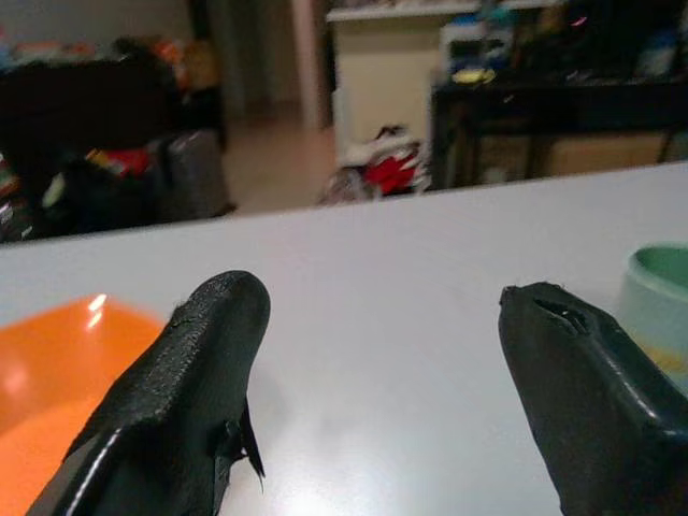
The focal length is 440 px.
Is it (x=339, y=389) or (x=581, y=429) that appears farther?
(x=339, y=389)

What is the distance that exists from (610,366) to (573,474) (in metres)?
0.02

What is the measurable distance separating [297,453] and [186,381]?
9.25 inches

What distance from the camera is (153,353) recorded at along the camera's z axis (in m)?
0.07

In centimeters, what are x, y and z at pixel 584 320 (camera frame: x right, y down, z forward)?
(4.0, 1.1, 7.4)

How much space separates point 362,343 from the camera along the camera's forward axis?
362 mm

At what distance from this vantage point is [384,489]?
0.25m

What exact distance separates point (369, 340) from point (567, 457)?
289mm

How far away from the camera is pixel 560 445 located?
3.14 inches

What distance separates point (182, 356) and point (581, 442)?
66 mm

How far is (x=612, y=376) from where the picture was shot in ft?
0.21

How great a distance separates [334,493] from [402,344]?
13.6 centimetres

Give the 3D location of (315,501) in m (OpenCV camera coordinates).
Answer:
(-0.018, 0.135, 0.245)

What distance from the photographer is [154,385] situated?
0.203ft

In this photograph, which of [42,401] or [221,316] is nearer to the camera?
[221,316]

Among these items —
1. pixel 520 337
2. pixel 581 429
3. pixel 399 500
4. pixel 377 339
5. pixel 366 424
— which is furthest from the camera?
pixel 377 339

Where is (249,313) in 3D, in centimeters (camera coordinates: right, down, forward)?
(-2.1, 1.2, 9.3)

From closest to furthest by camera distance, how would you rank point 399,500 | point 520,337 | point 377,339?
1. point 520,337
2. point 399,500
3. point 377,339

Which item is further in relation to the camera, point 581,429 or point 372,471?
point 372,471

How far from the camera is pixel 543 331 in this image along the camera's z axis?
0.268ft

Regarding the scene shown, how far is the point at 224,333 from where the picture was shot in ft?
0.25

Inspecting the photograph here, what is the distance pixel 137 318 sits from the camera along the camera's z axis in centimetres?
32.1

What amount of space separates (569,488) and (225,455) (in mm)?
60
